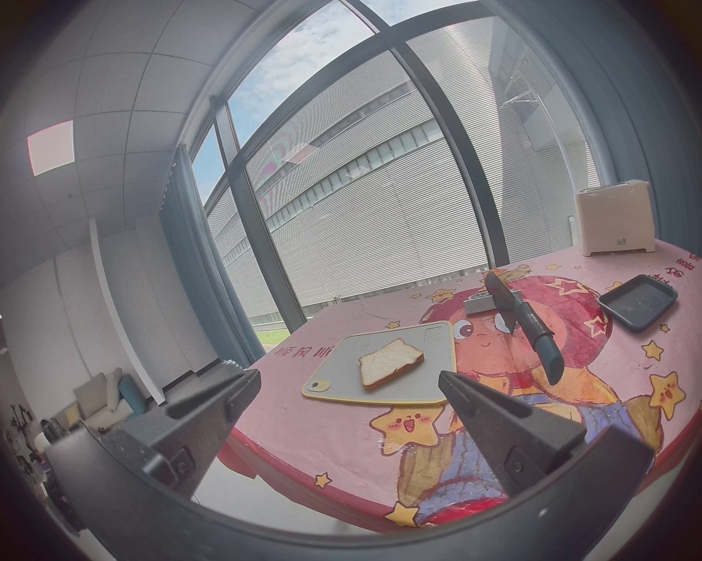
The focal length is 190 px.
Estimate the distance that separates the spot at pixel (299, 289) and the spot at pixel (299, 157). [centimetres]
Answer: roughly 92 centimeters
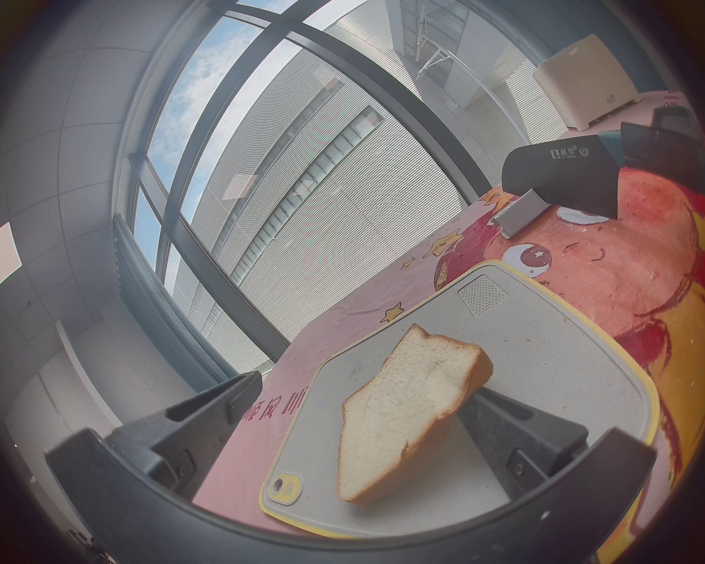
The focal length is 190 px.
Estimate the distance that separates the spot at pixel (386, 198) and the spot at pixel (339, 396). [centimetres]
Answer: roughly 77 centimeters
